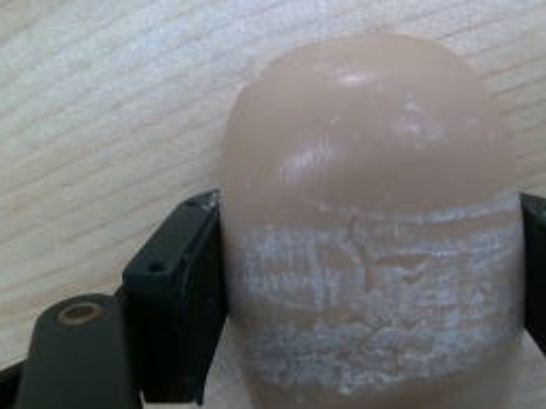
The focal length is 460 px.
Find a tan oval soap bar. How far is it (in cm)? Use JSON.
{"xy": [369, 211], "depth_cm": 6.9}
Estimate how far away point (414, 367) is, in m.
0.07
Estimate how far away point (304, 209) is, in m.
0.07
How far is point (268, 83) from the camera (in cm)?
7.7
